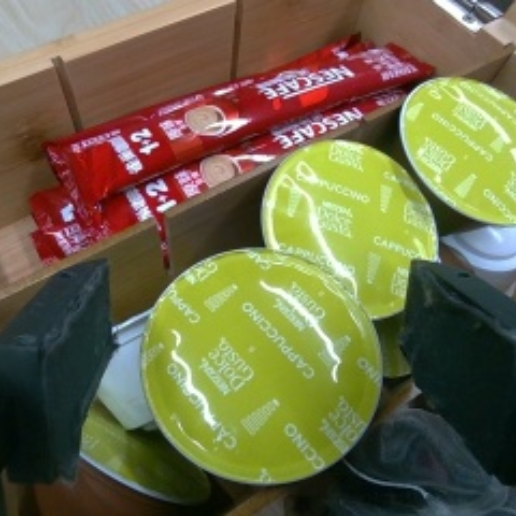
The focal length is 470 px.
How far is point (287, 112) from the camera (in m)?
0.168
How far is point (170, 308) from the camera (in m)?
0.109
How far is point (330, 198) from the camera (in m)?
0.130
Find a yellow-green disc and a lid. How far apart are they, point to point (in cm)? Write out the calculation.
Yellow-green disc: at (478, 147), depth: about 13.9 cm
Lid: at (263, 357), depth: about 10.1 cm
Gap in the image plane: about 8.8 cm
Depth gap = 13.9 - 10.1 = 3.8 cm
Distance = sqrt(gap in the image plane^2 + depth gap^2) = sqrt(8.8^2 + 3.8^2) = 9.6 cm
